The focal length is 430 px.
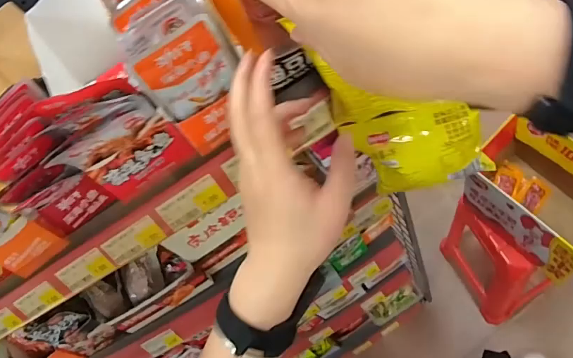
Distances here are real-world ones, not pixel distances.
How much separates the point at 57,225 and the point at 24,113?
0.117 m

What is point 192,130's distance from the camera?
34.9 cm

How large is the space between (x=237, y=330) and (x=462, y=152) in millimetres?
245

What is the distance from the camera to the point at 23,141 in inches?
11.70

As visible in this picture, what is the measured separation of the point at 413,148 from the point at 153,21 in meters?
0.243

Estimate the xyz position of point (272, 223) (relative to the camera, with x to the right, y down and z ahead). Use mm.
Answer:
(-10, 30, 291)

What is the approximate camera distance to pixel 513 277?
967 millimetres

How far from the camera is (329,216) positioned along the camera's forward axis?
292 mm

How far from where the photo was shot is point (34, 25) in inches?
14.32

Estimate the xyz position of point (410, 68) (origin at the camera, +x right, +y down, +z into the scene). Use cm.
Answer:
(5.1, -4.5, 16.7)

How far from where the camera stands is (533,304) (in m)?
1.222

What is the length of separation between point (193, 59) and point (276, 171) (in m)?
0.099

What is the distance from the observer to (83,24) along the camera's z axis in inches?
14.71

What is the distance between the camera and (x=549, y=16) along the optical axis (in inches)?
5.36

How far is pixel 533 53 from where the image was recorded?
0.141 metres

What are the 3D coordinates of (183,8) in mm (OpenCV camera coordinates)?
(-79, -122, 296)

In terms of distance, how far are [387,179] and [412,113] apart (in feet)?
0.242
